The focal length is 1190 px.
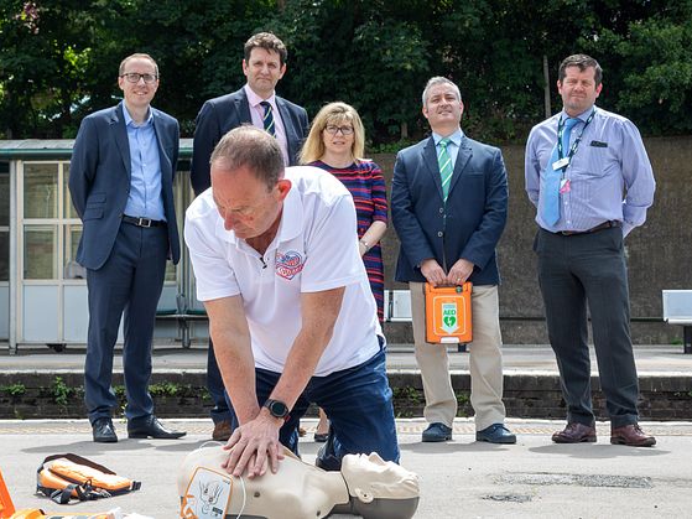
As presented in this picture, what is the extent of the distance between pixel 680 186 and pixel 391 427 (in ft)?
55.3

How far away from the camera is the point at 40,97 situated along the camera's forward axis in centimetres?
2399

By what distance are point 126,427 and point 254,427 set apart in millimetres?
3581

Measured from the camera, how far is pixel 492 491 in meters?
4.73

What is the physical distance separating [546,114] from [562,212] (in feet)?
52.6

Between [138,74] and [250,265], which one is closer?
[250,265]

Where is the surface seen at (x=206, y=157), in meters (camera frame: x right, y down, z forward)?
(-0.80, -0.58, 6.81)

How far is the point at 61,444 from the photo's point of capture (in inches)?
254

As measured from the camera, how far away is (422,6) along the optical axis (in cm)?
2263

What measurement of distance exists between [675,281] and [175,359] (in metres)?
10.2

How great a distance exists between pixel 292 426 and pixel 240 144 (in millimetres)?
1246

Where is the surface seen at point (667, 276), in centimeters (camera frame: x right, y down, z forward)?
(545, 29, 2012)

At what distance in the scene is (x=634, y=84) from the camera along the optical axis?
20.7 metres

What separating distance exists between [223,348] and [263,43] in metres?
3.29

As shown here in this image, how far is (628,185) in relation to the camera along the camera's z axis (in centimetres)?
666

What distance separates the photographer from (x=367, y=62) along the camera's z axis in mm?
22174

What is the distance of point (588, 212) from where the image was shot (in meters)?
6.50

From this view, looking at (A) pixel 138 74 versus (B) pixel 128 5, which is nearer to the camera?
(A) pixel 138 74

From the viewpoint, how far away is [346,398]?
4258mm

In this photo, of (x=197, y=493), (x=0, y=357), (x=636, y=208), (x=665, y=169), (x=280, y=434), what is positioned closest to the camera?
(x=197, y=493)

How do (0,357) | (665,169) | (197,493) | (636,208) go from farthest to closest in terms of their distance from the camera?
1. (665,169)
2. (0,357)
3. (636,208)
4. (197,493)

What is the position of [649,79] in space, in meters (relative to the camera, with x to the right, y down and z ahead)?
(5.23, -3.09, 20.46)

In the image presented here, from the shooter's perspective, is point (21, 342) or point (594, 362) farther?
point (21, 342)
